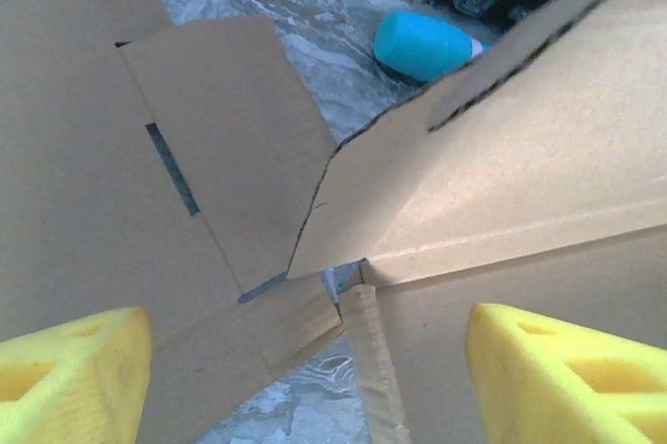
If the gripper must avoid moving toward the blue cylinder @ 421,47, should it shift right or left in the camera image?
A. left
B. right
A.
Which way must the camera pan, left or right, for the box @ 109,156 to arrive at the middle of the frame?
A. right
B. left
B.
